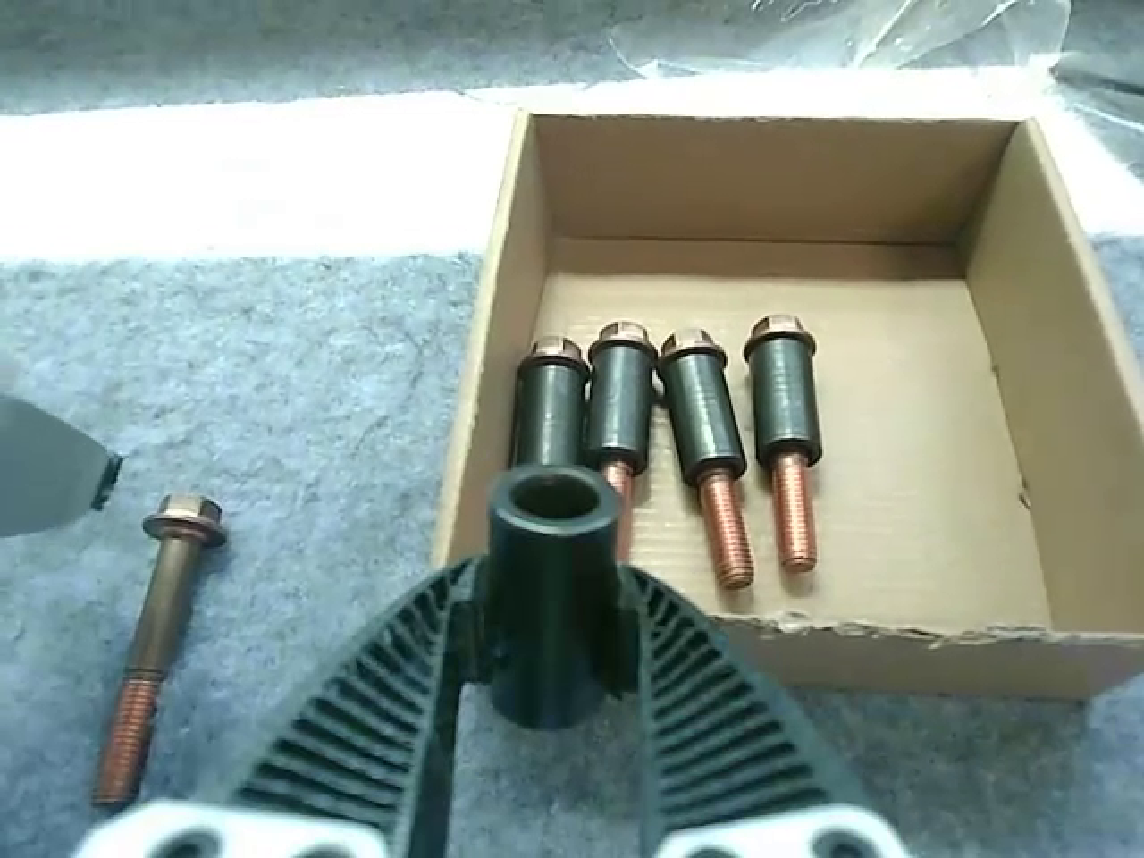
<question>In the real world, how long is the black sleeve in cm? No need to be exact.</question>
<answer>4</answer>
<question>Wider than 4 cm? I mean the black sleeve.</question>
<answer>No.</answer>
<question>Give me the depth of the black sleeve. Report lengths in cm. No need to be exact.</question>
<answer>10</answer>
